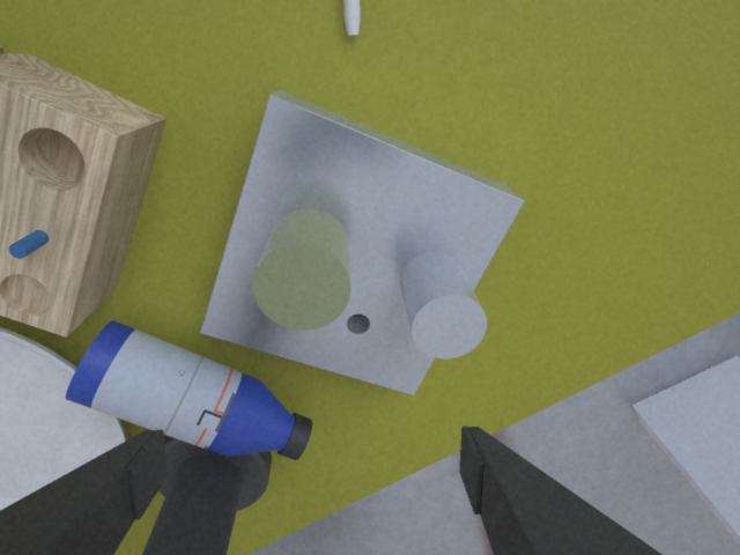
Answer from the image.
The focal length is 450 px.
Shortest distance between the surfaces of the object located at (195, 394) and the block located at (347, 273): 1 in
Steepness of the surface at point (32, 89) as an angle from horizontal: 90°
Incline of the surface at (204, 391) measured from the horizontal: 56°
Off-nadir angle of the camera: 27°
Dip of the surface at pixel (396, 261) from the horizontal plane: 0°
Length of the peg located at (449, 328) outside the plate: 2 in
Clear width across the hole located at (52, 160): 1 in
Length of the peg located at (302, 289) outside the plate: 2 in
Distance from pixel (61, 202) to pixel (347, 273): 5 in
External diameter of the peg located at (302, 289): 2 in
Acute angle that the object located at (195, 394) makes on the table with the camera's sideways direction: 31°
